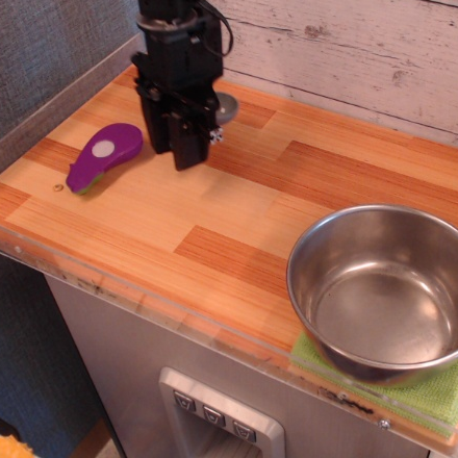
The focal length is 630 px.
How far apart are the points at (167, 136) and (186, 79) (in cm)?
6.3
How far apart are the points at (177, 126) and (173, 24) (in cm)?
6.9
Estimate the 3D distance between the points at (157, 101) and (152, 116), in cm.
1.2
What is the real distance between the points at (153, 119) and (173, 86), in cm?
4.6
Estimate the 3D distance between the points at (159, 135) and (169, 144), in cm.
1.2
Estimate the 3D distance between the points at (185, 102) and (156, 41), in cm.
4.5
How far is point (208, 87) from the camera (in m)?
0.43
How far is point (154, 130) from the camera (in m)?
0.47
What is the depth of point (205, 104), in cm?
41.2
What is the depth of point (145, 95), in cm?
45.7
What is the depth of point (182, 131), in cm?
43.6
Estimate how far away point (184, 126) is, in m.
0.43
